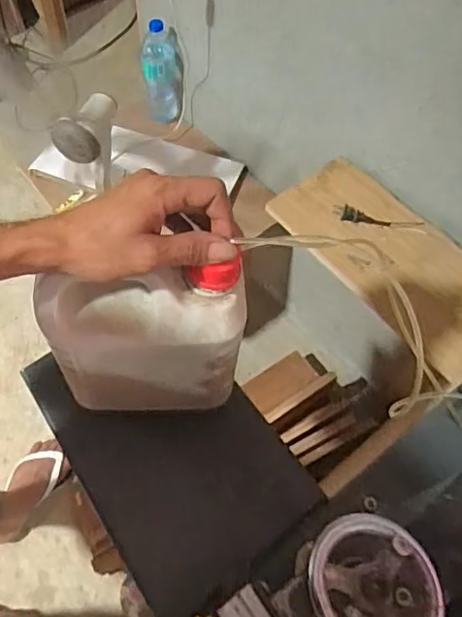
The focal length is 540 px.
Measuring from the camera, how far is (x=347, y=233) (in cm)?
89.8

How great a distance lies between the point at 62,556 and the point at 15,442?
0.27 m

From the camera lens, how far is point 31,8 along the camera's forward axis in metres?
1.82

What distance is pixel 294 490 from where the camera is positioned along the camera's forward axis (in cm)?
63.1

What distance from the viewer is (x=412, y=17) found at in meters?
0.75

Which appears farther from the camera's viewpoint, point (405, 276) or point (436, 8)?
point (405, 276)

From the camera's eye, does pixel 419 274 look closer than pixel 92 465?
No

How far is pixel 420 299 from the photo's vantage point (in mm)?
848

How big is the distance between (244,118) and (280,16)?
25.8 cm

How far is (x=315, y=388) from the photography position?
50.38 inches

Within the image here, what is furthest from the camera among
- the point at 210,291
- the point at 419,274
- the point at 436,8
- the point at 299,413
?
the point at 299,413

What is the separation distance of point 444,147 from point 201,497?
62.1 centimetres

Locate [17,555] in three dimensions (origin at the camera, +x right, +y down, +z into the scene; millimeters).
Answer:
(-470, 527, 1240)

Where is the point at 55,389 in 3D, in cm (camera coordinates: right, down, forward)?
(-20.0, 8.9, 61.8)

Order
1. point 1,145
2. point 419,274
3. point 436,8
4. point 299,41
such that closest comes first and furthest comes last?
point 436,8
point 419,274
point 299,41
point 1,145

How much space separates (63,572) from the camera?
1217 millimetres

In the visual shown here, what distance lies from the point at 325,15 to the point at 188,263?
674mm

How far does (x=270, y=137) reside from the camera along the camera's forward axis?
1.17 meters

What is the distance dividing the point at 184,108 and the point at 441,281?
72.0cm

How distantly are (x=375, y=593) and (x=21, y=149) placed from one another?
1.71 meters

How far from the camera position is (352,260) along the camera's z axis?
2.857 ft

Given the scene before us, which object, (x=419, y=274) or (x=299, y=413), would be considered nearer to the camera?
(x=419, y=274)

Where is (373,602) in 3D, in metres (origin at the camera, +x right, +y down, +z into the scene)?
(0.079, 0.167, 0.370)
